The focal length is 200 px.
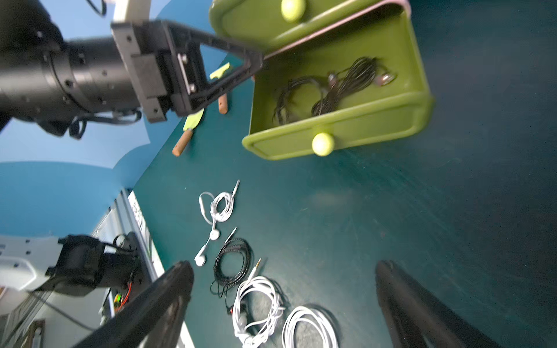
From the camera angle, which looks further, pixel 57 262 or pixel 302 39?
pixel 57 262

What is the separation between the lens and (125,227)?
56.3 centimetres

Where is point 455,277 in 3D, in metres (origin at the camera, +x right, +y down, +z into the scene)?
(0.179, 0.105, 0.196)

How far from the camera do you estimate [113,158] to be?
0.61 metres

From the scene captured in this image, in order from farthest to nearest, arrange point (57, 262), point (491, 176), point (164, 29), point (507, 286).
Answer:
point (57, 262) → point (491, 176) → point (507, 286) → point (164, 29)

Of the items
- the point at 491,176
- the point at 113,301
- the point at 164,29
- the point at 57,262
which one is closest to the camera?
the point at 164,29

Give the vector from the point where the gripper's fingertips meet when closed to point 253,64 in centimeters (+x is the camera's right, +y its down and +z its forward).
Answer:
(-2.5, -14.3, 9.6)

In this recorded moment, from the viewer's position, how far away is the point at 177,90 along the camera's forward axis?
0.17m

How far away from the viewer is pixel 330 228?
0.28 m

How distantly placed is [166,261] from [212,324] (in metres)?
0.18

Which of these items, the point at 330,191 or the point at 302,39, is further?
the point at 330,191

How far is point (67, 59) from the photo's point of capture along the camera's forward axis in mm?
156

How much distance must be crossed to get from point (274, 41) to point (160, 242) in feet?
1.51

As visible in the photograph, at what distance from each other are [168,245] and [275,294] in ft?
0.95

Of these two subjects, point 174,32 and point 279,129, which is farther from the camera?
point 279,129

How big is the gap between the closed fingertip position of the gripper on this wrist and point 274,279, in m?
0.22

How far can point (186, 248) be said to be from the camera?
400 mm

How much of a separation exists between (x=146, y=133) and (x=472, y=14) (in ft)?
2.69

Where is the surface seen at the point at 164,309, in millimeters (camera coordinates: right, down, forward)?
(-45, 54, 78)

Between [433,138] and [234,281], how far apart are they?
0.35 metres

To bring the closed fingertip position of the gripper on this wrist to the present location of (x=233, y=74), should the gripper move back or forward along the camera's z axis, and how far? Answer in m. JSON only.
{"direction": "forward", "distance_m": 0.090}

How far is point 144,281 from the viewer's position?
41.3 centimetres

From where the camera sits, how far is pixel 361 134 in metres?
0.21

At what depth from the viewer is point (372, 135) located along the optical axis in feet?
0.68

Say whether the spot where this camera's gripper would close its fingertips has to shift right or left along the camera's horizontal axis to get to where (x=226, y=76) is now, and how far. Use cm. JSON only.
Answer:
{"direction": "left", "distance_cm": 4.9}

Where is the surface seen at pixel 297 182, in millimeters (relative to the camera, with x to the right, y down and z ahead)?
(33, 26, 335)

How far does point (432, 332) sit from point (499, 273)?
203 mm
